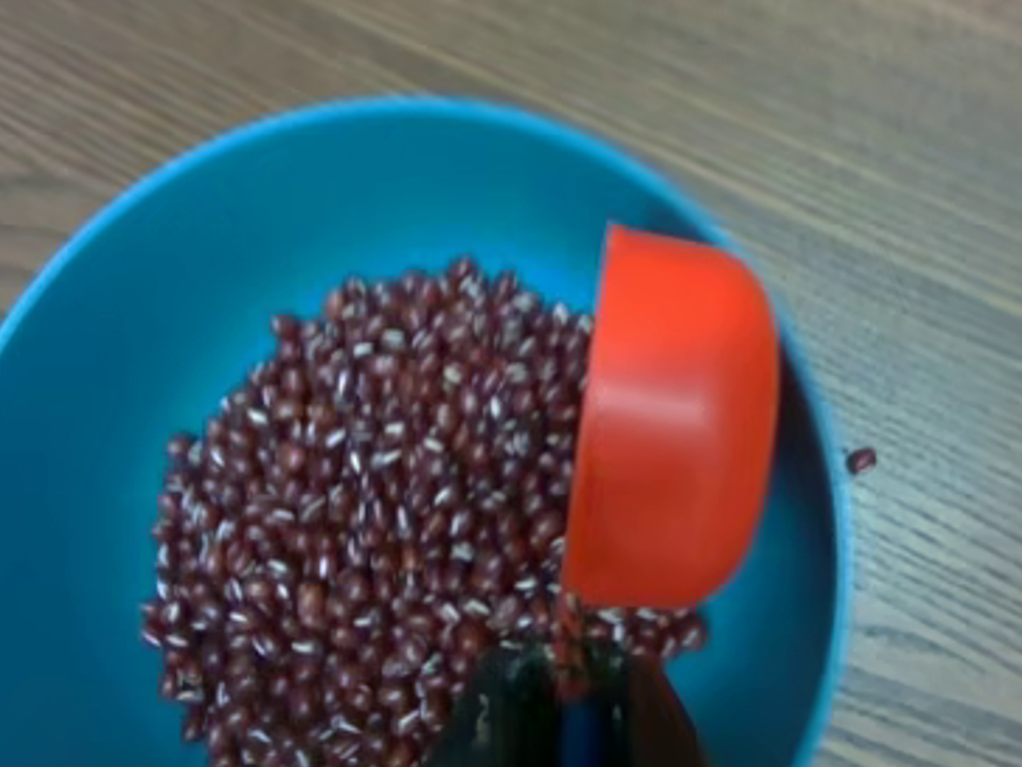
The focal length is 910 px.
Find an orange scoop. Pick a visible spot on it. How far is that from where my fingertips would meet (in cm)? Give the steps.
Where the fingertips would meet: pixel (596, 701), depth ≈ 9.5 cm
Orange scoop: pixel (683, 358), depth ≈ 12.9 cm
Forward = object depth − fingertip depth = 12.9 − 9.5 = 3.4 cm
Right of the fingertips ≈ 1.2 cm
Down from the fingertips ≈ -3.6 cm
Distance = √(forward² + right² + down²) = √(3.4² + 1.2² + (-3.6)²) = 5.1 cm
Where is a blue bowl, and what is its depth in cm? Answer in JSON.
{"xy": [372, 186], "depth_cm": 19.7}
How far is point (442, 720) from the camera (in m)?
0.202
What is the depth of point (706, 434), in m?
0.129
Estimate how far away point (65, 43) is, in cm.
29.9
